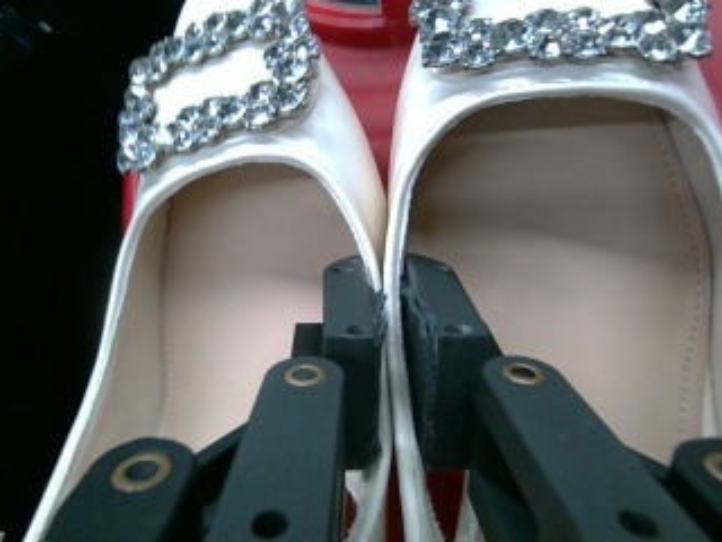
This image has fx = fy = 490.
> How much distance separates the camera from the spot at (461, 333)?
0.079 m
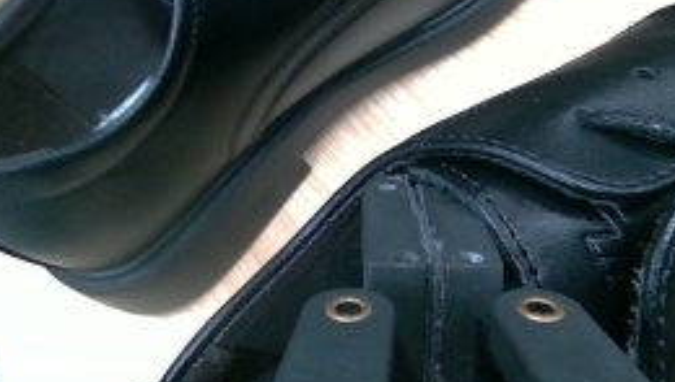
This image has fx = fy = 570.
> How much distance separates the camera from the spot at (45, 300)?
0.242 m
